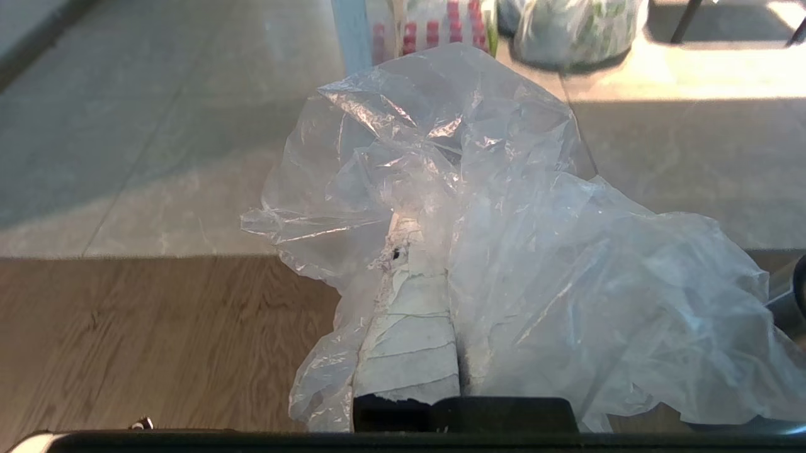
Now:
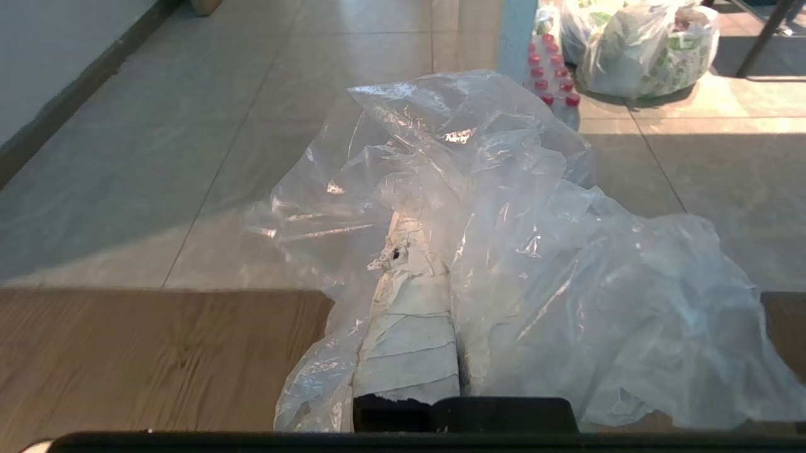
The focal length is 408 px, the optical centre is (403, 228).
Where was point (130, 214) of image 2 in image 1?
[55, 187]
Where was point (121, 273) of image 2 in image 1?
[42, 243]
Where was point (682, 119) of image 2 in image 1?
[611, 86]
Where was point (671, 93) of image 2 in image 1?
[602, 60]
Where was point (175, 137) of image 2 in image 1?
[108, 111]
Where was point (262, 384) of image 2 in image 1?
[169, 343]
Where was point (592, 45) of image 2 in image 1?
[526, 13]
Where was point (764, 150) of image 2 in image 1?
[684, 115]
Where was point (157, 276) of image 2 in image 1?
[77, 246]
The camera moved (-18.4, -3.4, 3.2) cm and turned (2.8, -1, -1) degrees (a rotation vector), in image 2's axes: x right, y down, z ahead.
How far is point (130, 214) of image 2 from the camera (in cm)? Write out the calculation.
Match in image 1: (55, 187)
Lens distortion: small
Without the rotation = (55, 187) rotated by (-2.8, 1, 1) degrees = (69, 202)
Parallax in x = 69 − 130 = -61 px
Pixels from centre = 69 − 403 = -334 px
Depth = (focal length × move right − pixels from centre × move ahead) ÷ parallax = (408 × (-18.4) − (-334) × 3.2) ÷ (-61) = (-7507.2 − (-1068.8)) ÷ (-61) = -6438.4 ÷ (-61) = 105.5 cm
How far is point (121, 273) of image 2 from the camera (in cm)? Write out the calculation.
Match in image 1: (42, 243)
Lens distortion: small
Without the rotation = (42, 243) rotated by (-2.8, 1, 1) degrees = (53, 256)
Parallax in x = 53 − 121 = -68 px
Pixels from centre = 53 − 403 = -350 px
Depth = (focal length × move right − pixels from centre × move ahead) ÷ parallax = (408 × (-18.4) − (-350) × 3.2) ÷ (-68) = (-7507.2 − (-1120)) ÷ (-68) = -6387.2 ÷ (-68) = 93.9 cm
